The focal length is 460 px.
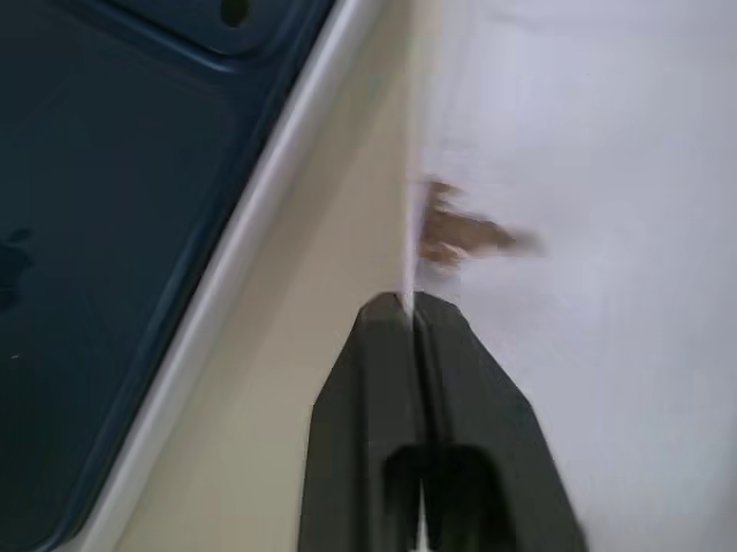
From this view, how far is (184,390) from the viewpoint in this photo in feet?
0.356

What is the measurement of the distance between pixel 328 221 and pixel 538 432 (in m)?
0.066

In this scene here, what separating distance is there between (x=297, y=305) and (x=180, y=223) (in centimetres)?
3.3

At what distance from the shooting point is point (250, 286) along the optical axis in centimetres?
11.0

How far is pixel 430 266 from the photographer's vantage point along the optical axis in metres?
0.104

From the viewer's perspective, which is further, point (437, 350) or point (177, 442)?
point (177, 442)

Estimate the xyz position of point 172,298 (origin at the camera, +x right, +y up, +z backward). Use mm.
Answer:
(-43, -5, -103)

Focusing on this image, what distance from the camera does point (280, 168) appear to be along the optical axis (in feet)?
0.338

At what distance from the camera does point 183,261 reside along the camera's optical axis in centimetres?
10.3

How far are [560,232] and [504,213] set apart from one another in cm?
1.4

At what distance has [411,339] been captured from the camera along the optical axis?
2.91 inches

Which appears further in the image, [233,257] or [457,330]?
[233,257]

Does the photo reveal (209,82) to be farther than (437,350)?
Yes

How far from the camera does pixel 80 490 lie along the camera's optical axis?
0.109 metres

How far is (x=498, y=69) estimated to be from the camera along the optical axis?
103 mm

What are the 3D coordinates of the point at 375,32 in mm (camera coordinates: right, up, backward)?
(3, 55, -102)

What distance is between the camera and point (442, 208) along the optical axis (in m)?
0.103

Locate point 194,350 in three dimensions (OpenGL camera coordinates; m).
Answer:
(-0.040, -0.018, -0.106)

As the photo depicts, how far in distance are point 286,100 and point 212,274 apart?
1.67 inches

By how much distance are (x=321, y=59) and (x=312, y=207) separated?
3.3 cm

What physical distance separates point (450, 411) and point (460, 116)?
6.9 cm
